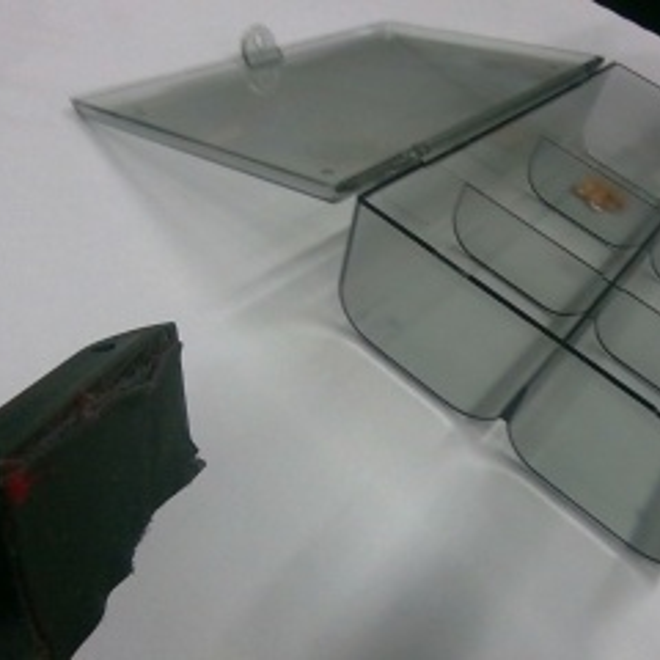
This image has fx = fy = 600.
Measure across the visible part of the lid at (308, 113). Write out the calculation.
True span ≈ 15.0 cm
Opposite edges: (97, 118), (526, 108)
Apparent span = √((526 - 97)² + (118 - 108)²) = 429 px
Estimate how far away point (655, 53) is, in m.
0.437
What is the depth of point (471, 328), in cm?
14.8
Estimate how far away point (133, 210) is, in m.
0.189
